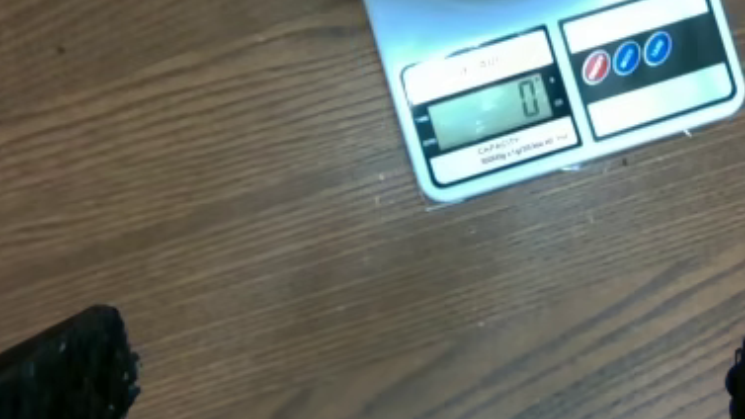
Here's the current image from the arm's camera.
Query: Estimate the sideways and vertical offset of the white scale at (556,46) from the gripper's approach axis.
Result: It's 4.8 cm right and 2.4 cm down in the gripper's frame.
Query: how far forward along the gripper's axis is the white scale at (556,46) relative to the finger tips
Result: 19.8 cm along the approach axis.
